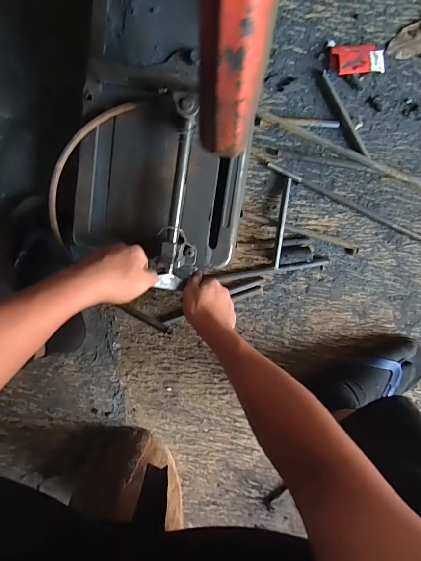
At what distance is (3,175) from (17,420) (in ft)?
1.493

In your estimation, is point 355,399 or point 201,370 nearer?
point 355,399

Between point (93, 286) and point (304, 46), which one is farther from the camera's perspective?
point (304, 46)

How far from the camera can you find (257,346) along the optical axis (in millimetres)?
602

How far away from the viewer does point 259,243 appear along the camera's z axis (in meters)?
0.572

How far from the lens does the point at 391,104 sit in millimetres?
536

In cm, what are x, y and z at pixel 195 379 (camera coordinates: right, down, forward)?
(-2.9, 18.7, 61.9)

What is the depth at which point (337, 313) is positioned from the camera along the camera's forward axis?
1.925 feet

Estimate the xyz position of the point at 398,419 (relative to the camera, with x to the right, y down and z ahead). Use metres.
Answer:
(0.220, 0.162, 0.383)

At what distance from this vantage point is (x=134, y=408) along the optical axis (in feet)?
2.057

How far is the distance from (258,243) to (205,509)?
541 millimetres

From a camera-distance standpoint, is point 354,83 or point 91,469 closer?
point 354,83

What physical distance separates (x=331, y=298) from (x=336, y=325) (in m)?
0.050

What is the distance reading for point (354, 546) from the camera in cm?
22.6

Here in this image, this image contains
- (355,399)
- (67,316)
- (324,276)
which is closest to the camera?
(67,316)

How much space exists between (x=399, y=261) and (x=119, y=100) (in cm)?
52.3

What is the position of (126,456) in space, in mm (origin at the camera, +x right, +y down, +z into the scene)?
(-147, 308, 574)

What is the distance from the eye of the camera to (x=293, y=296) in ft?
1.921

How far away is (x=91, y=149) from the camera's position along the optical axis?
0.494 meters

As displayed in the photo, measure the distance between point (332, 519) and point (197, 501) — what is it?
1.648 feet

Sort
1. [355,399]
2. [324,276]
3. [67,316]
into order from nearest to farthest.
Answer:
[67,316]
[355,399]
[324,276]

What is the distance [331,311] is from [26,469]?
66.2cm

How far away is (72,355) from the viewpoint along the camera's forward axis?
24.01 inches
